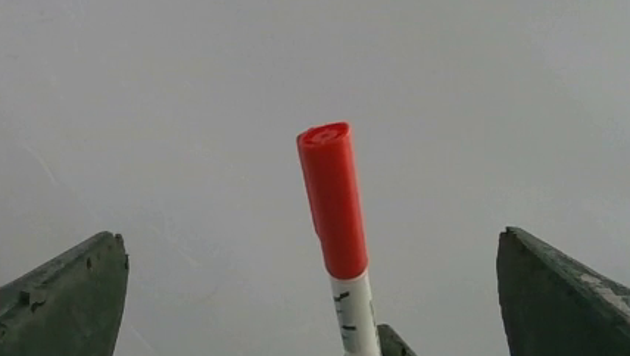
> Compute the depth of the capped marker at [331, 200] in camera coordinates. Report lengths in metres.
0.147 metres.
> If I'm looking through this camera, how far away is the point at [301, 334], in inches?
31.4 inches.
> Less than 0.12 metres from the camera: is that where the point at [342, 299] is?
No.
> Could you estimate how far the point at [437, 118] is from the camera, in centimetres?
76.4 centimetres.
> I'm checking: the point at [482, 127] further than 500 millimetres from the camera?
Yes.
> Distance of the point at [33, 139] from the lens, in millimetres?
797 millimetres.
